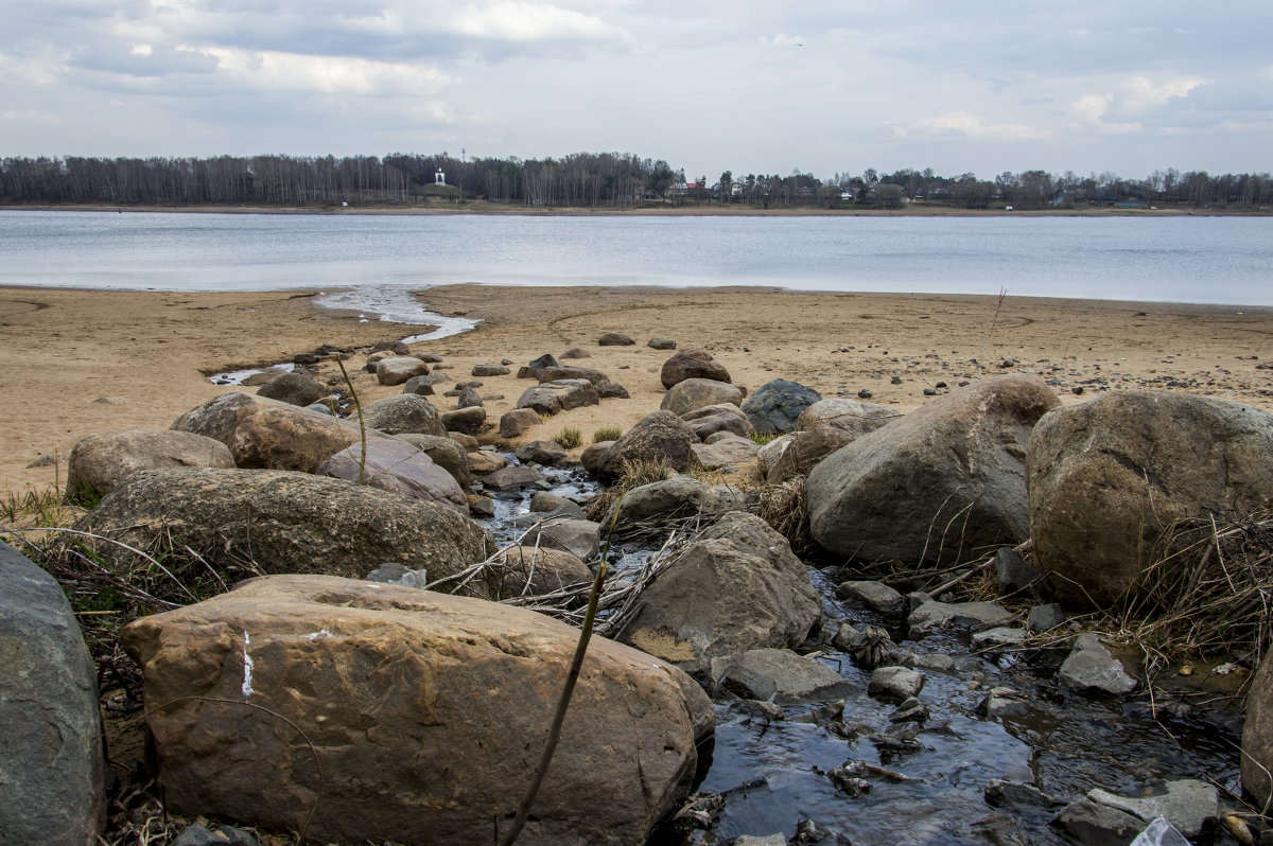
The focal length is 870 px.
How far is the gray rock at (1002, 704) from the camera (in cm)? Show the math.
Opposite edges: (977, 709), (1026, 699)
Actual size ≈ 25.5 cm
Size in the image = √((1026 − 977)² + (709 − 699)²) = 50 px
Depth = focal length × actual size ÷ size in the image = 870 × 25.5 ÷ 50 = 443.7 cm
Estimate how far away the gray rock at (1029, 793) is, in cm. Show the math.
Opposite edges: (984, 789), (1066, 804)
Actual size ≈ 35.0 cm
Size in the image = √((1066 − 984)² + (804 − 789)²) = 83 px
Depth = focal length × actual size ÷ size in the image = 870 × 35.0 ÷ 83 = 366.9 cm
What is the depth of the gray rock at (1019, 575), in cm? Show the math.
Opposite edges: (1008, 547), (1008, 594)
Actual size ≈ 31.1 cm
Size in the image = 594 − 547 = 47 px
Depth = focal length × actual size ÷ size in the image = 870 × 31.1 ÷ 47 = 575.7 cm
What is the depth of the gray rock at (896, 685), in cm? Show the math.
Opposite edges: (867, 685), (923, 685)
Actual size ≈ 29.5 cm
Size in the image = 923 − 867 = 56 px
Depth = focal length × actual size ÷ size in the image = 870 × 29.5 ÷ 56 = 458.3 cm
